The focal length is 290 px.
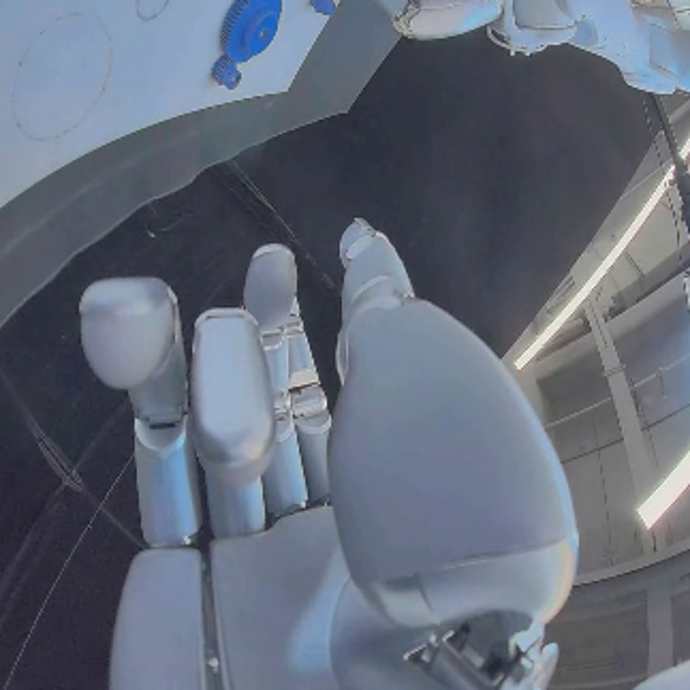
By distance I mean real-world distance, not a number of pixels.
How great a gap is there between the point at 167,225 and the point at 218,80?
609mm

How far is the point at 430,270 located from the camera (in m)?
1.069

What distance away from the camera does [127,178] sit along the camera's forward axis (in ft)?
0.616

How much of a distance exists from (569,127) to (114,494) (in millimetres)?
1714

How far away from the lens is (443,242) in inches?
40.12

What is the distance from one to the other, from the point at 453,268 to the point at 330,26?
0.914 meters

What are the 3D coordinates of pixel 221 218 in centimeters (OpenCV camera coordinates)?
(-36.2, -29.0, 76.7)

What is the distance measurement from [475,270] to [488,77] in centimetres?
59.2

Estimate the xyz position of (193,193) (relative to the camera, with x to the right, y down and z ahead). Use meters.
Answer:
(-0.430, -0.337, 0.709)

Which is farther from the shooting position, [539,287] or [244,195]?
[539,287]

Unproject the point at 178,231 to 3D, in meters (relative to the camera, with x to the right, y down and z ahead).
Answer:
(-0.451, -0.239, 0.683)

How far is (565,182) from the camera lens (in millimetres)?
899

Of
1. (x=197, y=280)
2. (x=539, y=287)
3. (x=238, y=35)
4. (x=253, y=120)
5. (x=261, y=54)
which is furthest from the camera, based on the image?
(x=539, y=287)

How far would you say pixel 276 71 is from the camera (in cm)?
25.9

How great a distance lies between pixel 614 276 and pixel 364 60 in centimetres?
306.3

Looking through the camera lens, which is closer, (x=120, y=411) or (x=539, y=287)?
(x=120, y=411)

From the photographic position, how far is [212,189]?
75.0 centimetres

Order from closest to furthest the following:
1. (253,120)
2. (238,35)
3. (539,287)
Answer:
1. (238,35)
2. (253,120)
3. (539,287)

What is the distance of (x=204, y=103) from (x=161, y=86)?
0.061m

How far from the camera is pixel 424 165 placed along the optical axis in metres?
0.893

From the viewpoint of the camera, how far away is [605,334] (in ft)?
6.454

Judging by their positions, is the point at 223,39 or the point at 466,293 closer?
the point at 223,39

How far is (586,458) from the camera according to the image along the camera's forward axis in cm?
204.1
